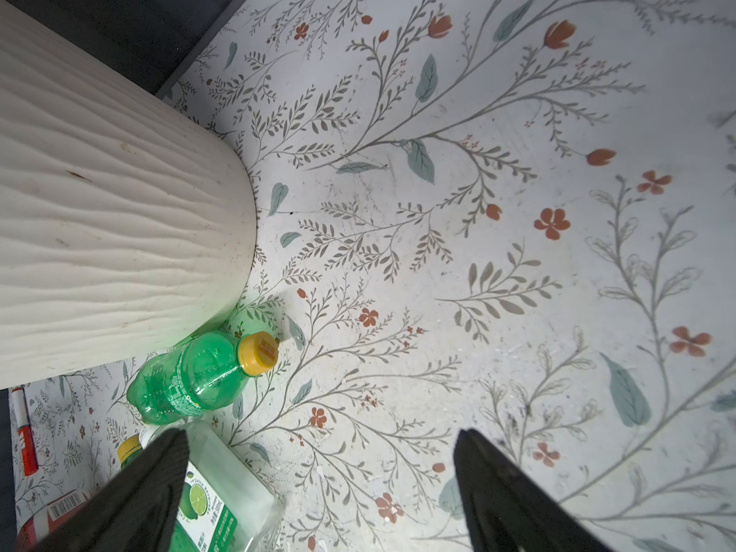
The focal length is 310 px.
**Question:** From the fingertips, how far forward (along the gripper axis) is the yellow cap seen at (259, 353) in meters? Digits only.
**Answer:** 0.124

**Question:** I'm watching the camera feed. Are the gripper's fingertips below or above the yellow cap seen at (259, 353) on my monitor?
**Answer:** Below.

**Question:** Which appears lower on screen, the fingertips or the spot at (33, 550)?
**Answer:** The spot at (33, 550).

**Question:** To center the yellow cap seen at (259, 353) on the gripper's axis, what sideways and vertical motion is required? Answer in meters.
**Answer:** left by 0.045; down by 0.073

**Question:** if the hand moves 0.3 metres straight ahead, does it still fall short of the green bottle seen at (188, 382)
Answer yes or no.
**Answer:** No.

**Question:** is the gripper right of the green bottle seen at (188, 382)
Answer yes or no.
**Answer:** Yes.

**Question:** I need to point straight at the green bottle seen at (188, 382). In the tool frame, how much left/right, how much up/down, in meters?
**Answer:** left by 0.103; down by 0.098

